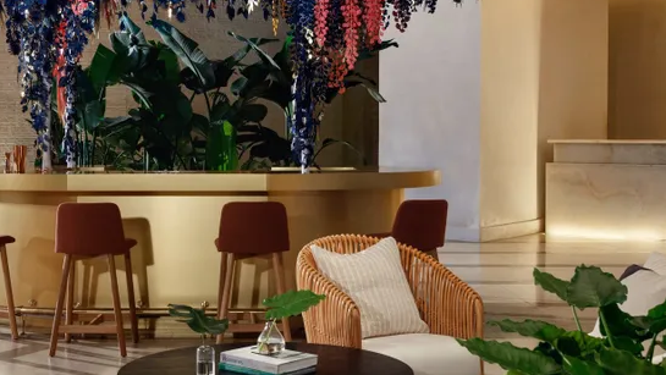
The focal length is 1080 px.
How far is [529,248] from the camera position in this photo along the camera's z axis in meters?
11.9

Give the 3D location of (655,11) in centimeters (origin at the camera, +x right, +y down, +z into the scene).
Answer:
(439, -241, 1503)

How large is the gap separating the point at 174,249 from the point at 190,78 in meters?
1.90

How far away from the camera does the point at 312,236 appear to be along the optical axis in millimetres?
7191

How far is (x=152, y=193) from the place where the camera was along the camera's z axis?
6884mm

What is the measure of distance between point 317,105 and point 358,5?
1446mm

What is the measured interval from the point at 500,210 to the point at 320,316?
27.9 feet

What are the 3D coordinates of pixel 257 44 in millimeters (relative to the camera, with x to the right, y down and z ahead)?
(-571, -1074, 8047)

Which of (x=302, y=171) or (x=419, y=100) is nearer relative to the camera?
(x=302, y=171)

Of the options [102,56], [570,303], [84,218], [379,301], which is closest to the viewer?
[570,303]

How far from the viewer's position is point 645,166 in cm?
1292

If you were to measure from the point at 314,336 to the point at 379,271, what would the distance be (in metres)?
0.41

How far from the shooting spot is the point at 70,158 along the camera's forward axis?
7.07 m

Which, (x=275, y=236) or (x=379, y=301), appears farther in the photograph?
(x=275, y=236)

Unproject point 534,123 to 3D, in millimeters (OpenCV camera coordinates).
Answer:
(2466, -786, 13467)

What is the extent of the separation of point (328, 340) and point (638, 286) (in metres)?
1.28

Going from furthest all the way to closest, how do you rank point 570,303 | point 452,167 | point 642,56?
point 642,56 > point 452,167 > point 570,303

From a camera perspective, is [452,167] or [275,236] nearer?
[275,236]

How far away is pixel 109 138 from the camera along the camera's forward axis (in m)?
7.94

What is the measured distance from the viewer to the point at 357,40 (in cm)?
570

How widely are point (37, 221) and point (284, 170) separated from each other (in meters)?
1.71

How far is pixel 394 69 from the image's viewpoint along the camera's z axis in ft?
42.1

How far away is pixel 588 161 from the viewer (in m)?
13.2
